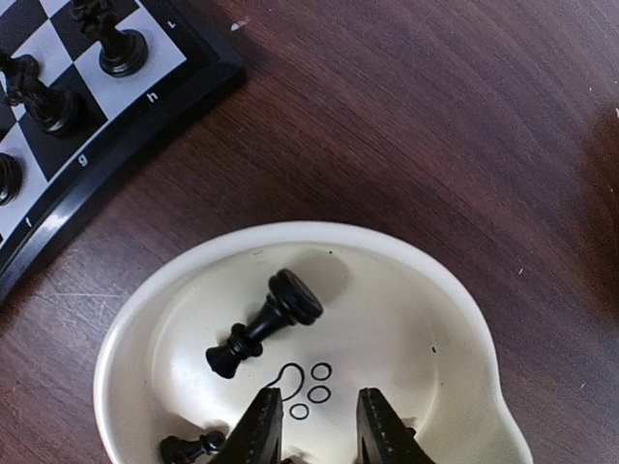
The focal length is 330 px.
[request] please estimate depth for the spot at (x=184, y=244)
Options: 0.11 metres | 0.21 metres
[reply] 0.11 metres
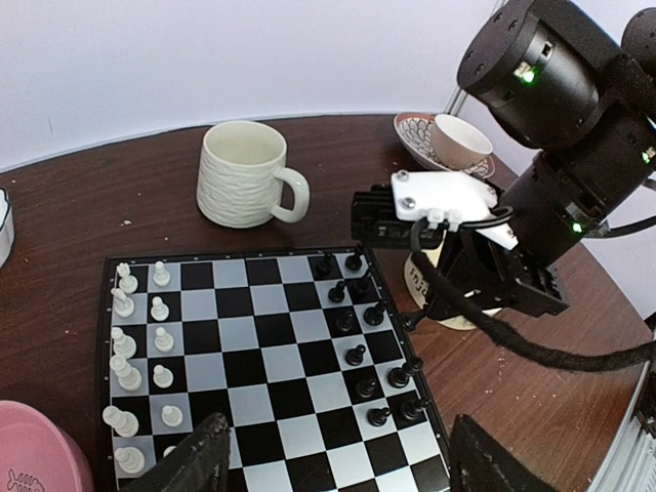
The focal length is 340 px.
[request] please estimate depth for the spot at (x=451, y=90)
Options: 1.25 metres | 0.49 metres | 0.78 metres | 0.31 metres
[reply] 0.78 metres
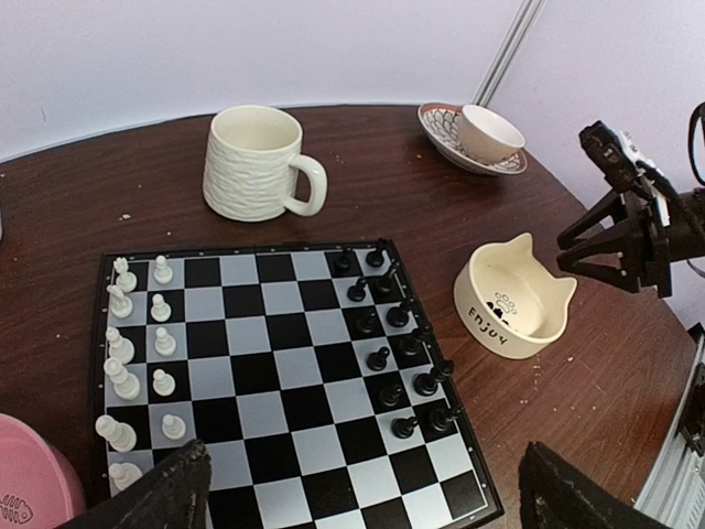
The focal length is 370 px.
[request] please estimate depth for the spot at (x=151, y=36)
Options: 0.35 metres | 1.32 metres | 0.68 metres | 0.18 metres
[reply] 0.35 metres
